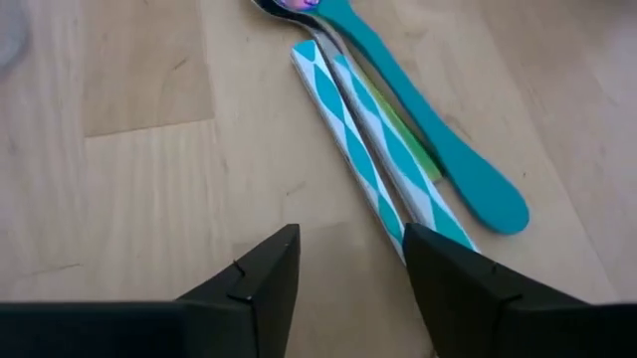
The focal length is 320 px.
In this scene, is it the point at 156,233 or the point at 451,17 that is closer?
the point at 156,233

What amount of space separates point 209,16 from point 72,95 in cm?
6.1

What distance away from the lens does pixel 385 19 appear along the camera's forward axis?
0.480ft

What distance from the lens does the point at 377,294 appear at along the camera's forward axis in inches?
4.30

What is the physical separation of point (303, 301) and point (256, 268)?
0.130 ft

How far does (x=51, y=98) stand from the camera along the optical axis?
11.3 cm

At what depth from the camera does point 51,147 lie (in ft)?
0.356

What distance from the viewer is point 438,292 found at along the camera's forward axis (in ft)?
0.267

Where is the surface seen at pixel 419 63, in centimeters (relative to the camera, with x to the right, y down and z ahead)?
(4.4, -5.2, 14.2)

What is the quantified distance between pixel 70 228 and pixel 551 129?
0.624 feet

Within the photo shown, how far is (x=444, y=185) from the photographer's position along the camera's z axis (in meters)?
0.125

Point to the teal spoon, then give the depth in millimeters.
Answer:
(437, 139), 128 millimeters

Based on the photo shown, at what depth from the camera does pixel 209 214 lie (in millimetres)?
109

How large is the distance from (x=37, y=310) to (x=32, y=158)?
0.100m

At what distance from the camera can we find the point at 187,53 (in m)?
0.127

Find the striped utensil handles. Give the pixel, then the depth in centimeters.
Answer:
(383,158), 12.1 centimeters

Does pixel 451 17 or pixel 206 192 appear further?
pixel 451 17

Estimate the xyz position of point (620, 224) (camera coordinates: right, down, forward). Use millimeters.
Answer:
(124, 18, 131)
